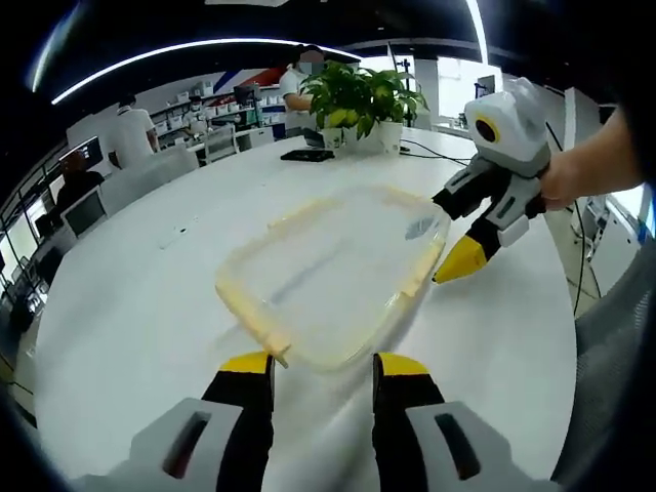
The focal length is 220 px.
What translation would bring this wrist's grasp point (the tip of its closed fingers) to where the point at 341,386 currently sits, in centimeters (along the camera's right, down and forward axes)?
(1.5, 4.1, 0.6)

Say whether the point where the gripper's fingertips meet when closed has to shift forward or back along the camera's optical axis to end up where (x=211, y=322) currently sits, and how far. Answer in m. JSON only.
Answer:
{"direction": "forward", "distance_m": 0.054}

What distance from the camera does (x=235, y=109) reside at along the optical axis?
13.951 ft

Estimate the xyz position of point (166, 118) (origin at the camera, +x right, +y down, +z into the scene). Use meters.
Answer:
(-3.680, -3.169, 3.284)

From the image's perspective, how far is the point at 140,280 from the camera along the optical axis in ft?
0.757

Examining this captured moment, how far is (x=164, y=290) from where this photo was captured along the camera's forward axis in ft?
0.699

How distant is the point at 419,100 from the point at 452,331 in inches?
26.30

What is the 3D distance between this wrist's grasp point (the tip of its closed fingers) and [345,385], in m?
0.044

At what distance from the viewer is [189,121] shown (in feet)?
10.176

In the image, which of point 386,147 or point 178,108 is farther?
point 178,108

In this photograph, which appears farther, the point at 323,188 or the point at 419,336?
the point at 323,188

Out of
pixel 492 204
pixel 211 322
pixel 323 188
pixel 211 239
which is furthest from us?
pixel 323 188

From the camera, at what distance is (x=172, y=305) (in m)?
0.194

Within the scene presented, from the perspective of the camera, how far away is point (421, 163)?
0.546m

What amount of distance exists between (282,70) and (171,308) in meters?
6.592

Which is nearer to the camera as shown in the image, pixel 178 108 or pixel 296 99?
pixel 296 99

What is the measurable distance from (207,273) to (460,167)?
2.290 feet

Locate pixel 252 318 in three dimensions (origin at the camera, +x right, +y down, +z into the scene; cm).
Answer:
(-3.6, 3.2, 10.1)

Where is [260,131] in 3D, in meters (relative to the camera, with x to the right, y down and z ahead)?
(-0.964, -1.860, 2.822)

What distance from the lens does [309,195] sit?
385 mm

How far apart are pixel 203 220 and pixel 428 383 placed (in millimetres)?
399

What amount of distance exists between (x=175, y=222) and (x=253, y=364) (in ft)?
1.329

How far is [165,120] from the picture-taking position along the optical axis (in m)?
3.286

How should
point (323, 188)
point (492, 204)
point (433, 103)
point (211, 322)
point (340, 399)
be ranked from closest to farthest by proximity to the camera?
point (340, 399), point (492, 204), point (211, 322), point (323, 188), point (433, 103)

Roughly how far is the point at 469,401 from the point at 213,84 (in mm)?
6628

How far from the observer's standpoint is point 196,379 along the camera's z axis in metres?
0.131

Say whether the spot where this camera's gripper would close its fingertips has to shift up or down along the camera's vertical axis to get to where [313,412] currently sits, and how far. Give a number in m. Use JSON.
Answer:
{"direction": "down", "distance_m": 0.054}
